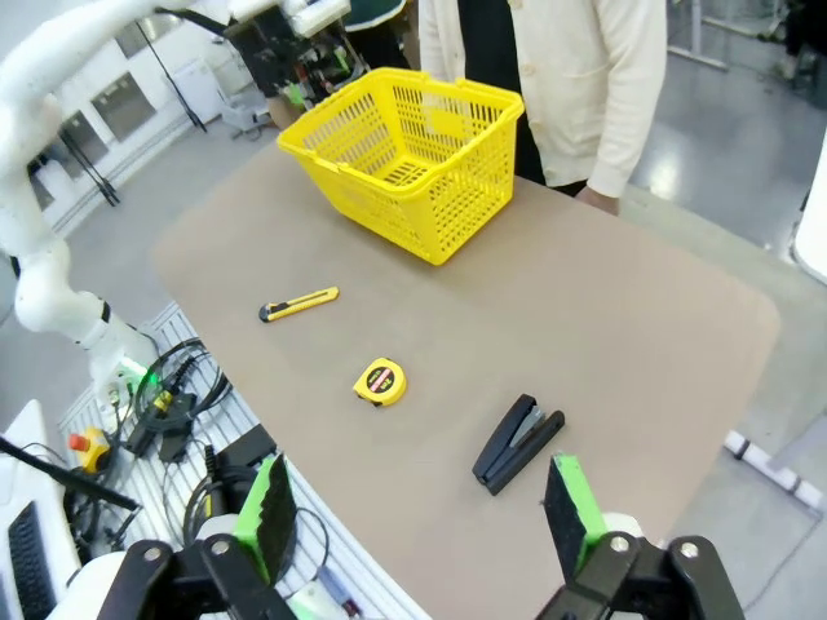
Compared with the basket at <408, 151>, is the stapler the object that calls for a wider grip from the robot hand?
No.

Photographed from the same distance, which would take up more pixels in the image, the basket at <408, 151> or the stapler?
The basket.

